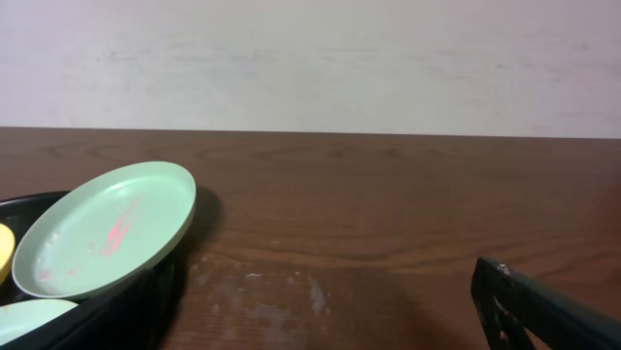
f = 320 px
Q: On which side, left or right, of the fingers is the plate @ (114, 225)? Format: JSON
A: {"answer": "left"}
